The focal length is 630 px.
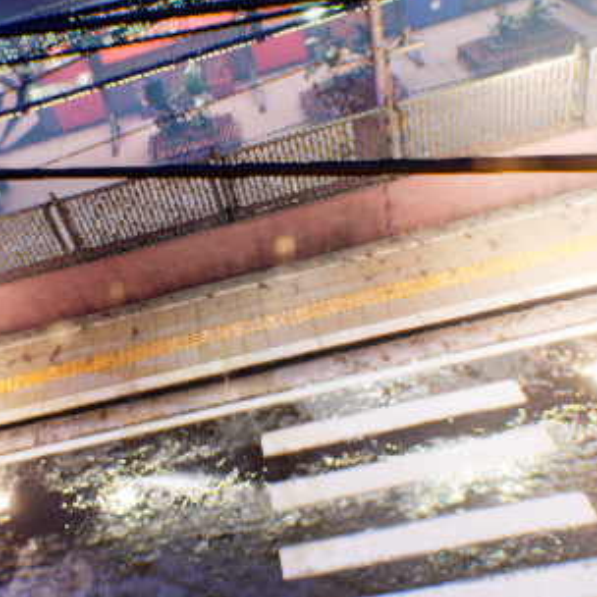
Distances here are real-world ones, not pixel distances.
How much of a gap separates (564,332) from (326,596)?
14.8 ft

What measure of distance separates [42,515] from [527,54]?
25.3 metres

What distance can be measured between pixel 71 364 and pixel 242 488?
3592mm

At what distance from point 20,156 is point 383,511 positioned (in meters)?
29.7

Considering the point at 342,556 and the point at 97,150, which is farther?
the point at 97,150

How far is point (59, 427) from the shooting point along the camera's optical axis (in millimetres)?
8776

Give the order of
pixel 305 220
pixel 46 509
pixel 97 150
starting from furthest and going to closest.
1. pixel 97 150
2. pixel 305 220
3. pixel 46 509

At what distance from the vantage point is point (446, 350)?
8788 millimetres

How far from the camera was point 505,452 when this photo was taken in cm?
758

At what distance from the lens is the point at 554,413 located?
7871 millimetres

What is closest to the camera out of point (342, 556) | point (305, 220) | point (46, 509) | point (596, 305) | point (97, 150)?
point (342, 556)

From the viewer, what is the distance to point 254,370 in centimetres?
894

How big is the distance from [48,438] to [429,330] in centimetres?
558

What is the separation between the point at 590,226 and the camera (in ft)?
32.3

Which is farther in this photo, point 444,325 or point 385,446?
point 444,325

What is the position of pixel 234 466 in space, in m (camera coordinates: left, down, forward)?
(0.86, 2.10, 7.91)

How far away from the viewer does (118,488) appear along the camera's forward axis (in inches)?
311

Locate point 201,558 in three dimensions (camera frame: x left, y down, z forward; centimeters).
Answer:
(115, 293, 706)

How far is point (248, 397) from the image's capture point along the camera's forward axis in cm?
869

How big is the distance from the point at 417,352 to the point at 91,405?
4.63 meters

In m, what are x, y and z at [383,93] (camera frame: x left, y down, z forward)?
(-1.34, -3.50, 11.02)

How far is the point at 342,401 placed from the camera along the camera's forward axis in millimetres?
8420
